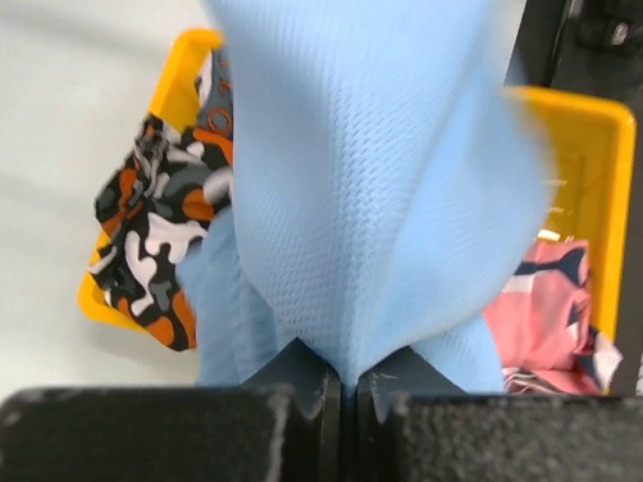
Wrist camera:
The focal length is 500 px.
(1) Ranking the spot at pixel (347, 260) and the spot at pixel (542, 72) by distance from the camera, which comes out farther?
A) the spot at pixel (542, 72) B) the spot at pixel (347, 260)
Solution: A
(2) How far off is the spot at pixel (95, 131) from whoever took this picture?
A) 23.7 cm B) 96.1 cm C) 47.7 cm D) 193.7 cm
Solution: C
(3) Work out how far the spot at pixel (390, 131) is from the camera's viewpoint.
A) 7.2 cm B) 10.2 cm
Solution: B
